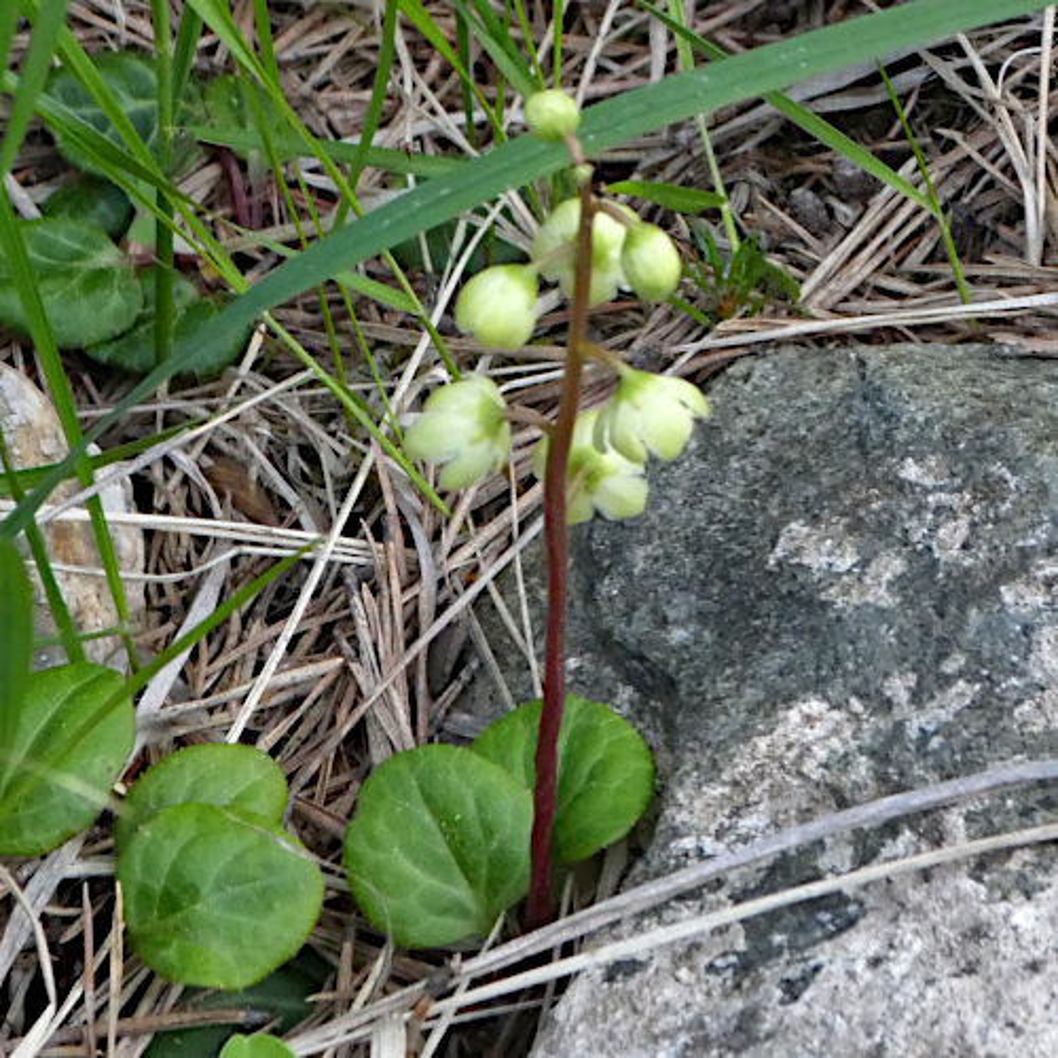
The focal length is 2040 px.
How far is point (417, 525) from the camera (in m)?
0.378
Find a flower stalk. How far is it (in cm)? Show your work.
Location: (557, 568)
Edges: (538, 923), (576, 142)
Span in pixels = sqrt((576 - 538)^2 + (923 - 142)^2) = 782 px
Physical span ≈ 11.2 cm
Depth = focal length * physical span / span in pixels = 2040 * 11.2 / 782 = 29.2 cm
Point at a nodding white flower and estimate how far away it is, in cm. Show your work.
Location: (597, 477)
Edges: (546, 436), (635, 515)
Span in pixels = sqrt((635 - 546)^2 + (515 - 436)^2) = 119 px
Physical span ≈ 1.6 cm
Depth = focal length * physical span / span in pixels = 2040 * 1.6 / 119 = 27.4 cm
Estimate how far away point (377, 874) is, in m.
0.317
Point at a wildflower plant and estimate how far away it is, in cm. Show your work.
Location: (574, 498)
Edges: (472, 929), (574, 104)
Span in pixels = sqrt((574 - 472)^2 + (929 - 104)^2) = 831 px
Physical span ≈ 11.9 cm
Depth = focal length * physical span / span in pixels = 2040 * 11.9 / 831 = 29.2 cm
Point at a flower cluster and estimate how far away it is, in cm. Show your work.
Location: (511, 324)
Edges: (570, 519), (574, 104)
Span in pixels = sqrt((574 - 570)^2 + (519 - 104)^2) = 415 px
Physical span ≈ 5.4 cm
Depth = focal length * physical span / span in pixels = 2040 * 5.4 / 415 = 26.5 cm
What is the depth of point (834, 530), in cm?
34.1
